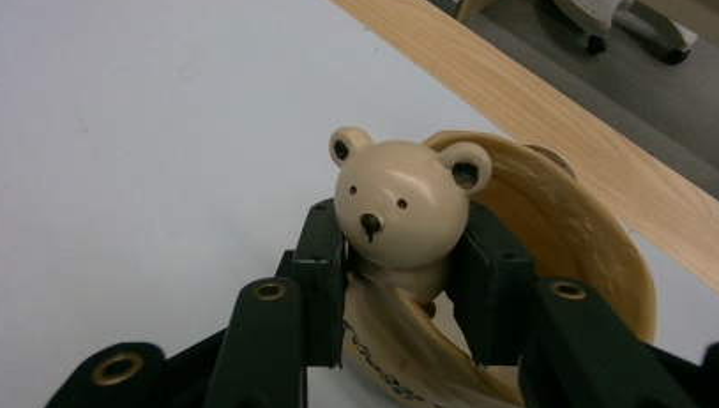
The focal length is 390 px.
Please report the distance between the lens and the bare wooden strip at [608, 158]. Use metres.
0.263 m
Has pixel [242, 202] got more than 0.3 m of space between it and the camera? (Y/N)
N
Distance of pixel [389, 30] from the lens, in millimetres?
294 mm
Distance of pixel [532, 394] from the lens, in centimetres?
6.5 cm
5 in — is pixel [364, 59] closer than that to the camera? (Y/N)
N
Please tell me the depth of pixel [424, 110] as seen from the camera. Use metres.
0.227 m
